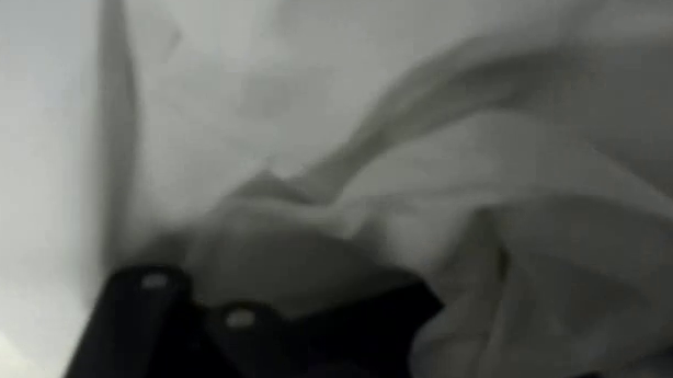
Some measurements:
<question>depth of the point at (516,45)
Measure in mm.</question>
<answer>128 millimetres</answer>
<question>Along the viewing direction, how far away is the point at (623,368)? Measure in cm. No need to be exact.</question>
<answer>12 centimetres</answer>
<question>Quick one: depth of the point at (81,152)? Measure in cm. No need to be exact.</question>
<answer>13 centimetres</answer>
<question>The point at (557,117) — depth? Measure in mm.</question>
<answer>132 millimetres</answer>
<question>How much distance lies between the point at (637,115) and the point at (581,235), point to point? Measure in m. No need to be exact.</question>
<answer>0.02 metres</answer>
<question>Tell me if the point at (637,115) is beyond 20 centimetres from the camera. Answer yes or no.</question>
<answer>no</answer>
